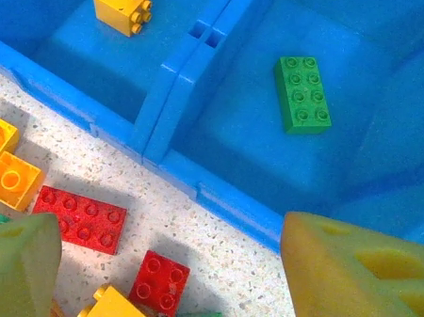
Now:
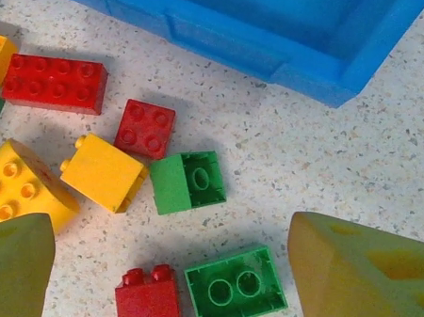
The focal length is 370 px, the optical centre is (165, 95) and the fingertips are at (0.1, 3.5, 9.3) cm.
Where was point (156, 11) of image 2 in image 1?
[190, 182]
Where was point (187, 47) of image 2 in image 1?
[207, 208]
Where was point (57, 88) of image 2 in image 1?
[82, 231]
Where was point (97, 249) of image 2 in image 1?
out of view
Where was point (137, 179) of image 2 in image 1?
out of view
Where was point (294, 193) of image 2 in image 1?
out of view
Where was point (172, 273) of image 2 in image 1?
out of view
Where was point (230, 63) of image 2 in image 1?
[244, 230]
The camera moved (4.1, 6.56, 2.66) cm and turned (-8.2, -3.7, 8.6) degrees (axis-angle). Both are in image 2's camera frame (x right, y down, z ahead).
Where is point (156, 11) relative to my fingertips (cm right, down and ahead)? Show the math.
Same point in image 1: (190, 182)
Lens distortion: small
Corrected for the turn = (190, 182) rotated by (8.2, 3.7, -8.6) degrees = (222, 122)
Parallax in y = 122 - 11 = 111 px
Pixels from centre = 122 - 95 = 27 px
Depth = (focal length * move down - pixels from centre * move ahead) / parallax = (370 * 6.56 - 27 * 2.66) / 111 = (2427.2 - 71.82) / 111 = 2355.38 / 111 = 21.2 cm
Right of the camera = (x - centre x) * depth / focal length = (156 - 165) * 21.2 / 370 = -0.5 cm
Down from the camera = (y - centre y) * depth / focal length = (11 - 95) * 21.2 / 370 = -4.8 cm
From the fingertips = (right, down, depth) - fingertips = (-0.5, -4.8, 21.2) - (0.1, 3.5, 9.3) = (-0.6, -8.3, 11.9) cm
Would the fingertips close on that exact spot? no
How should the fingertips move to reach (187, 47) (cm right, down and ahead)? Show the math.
Same point in image 1: (207, 208)
Lens distortion: small
Corrected for the turn = (207, 208) rotated by (8.2, 3.7, -8.6) degrees = (242, 144)
Parallax in y = 144 - 47 = 97 px
Pixels from centre = 144 - 95 = 49 px
Depth = (focal length * move down - pixels from centre * move ahead) / parallax = (370 * 6.56 - 49 * 2.66) / 97 = (2427.2 - 130.34) / 97 = 2296.86 / 97 = 23.7 cm
Right of the camera = (x - centre x) * depth / focal length = (187 - 165) * 23.7 / 370 = 1.4 cm
Down from the camera = (y - centre y) * depth / focal length = (47 - 95) * 23.7 / 370 = -3.1 cm
From the fingertips = (right, down, depth) - fingertips = (1.4, -3.1, 23.7) - (0.1, 3.5, 9.3) = (1.3, -6.6, 14.4) cm
Would the fingertips close on that exact spot? no
